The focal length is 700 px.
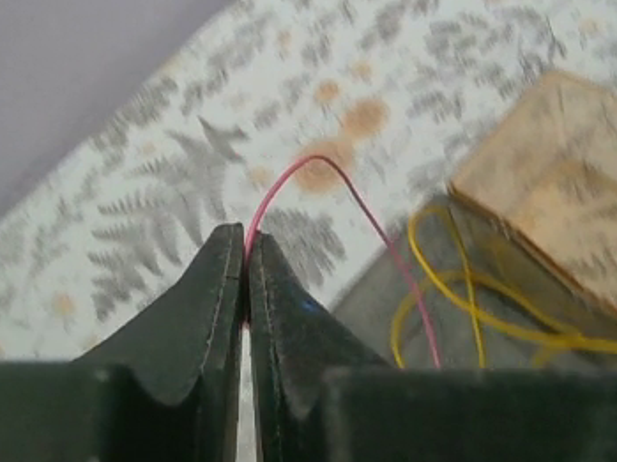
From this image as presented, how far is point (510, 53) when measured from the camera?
0.423 metres

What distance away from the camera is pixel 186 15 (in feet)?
1.767

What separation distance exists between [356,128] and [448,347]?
15.3 cm

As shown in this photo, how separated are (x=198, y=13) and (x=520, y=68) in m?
0.261

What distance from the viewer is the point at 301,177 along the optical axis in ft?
1.422

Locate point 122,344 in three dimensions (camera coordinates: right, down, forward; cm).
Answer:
(-2.3, 1.4, 8.4)

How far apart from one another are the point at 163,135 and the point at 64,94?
88 millimetres

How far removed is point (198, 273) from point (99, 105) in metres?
0.451

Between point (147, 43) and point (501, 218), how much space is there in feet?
1.115

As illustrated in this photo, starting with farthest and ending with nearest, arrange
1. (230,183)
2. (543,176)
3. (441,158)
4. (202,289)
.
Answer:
(230,183)
(441,158)
(543,176)
(202,289)

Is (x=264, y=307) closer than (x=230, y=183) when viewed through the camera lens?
Yes

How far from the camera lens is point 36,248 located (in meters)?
0.485

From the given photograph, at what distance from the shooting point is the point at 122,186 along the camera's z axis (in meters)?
0.484

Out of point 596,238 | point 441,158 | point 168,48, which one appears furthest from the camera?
point 168,48

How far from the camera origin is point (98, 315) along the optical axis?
0.437 m

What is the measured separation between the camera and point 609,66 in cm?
39.6

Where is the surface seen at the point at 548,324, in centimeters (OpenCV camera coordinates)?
(11.0, 4.2, 33.5)

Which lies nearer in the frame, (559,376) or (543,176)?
(559,376)

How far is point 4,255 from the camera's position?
0.493 meters

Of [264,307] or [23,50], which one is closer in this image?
[264,307]

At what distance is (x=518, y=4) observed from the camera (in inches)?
17.28

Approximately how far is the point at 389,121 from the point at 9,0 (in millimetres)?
265

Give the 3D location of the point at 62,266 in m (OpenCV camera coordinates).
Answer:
(-0.169, 0.024, 0.468)
